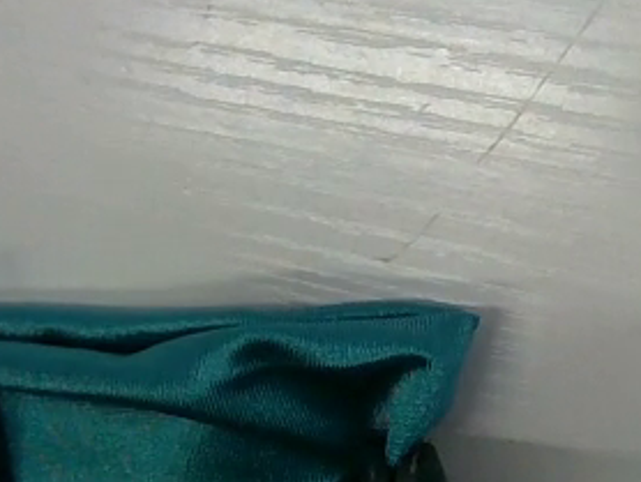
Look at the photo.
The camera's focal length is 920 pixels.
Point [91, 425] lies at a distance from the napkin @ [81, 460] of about 0.8 cm.
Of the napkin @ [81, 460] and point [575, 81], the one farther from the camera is the napkin @ [81, 460].
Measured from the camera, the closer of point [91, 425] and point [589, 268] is point [589, 268].
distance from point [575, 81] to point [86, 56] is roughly 8.3 cm
